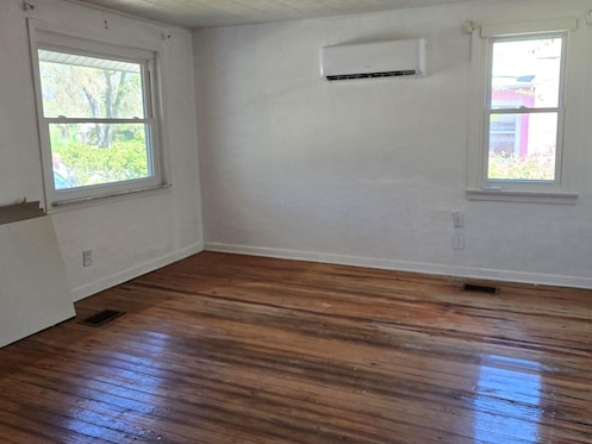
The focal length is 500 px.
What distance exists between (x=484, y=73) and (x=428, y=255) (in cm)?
164

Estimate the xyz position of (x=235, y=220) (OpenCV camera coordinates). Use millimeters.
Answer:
(-643, -15, 5362)

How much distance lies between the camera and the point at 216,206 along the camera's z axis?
5.42 meters

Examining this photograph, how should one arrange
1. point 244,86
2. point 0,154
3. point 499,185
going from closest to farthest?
point 0,154 < point 499,185 < point 244,86

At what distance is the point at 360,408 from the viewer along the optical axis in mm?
2435

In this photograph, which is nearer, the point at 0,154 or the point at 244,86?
the point at 0,154

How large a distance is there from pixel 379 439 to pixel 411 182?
2.73m

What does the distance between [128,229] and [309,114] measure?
6.47ft

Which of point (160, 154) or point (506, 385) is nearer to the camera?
point (506, 385)

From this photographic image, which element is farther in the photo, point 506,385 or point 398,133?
point 398,133

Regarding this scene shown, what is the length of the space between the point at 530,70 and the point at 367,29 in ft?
4.65

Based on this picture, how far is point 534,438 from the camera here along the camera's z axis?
7.10 feet

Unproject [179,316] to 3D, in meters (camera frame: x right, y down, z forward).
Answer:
(-0.85, 0.68, 3.71)

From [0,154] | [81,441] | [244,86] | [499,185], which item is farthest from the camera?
[244,86]

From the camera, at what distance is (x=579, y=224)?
13.1ft

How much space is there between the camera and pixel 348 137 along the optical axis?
15.3 ft

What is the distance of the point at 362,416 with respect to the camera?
237 cm

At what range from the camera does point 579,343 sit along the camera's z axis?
305 cm

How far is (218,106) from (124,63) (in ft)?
3.36

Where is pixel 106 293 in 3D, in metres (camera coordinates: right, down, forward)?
(-1.57, 0.59, 4.22)

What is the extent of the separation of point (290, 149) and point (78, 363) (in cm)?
276

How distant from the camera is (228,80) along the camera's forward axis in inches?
199

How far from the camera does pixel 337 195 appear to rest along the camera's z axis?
483cm
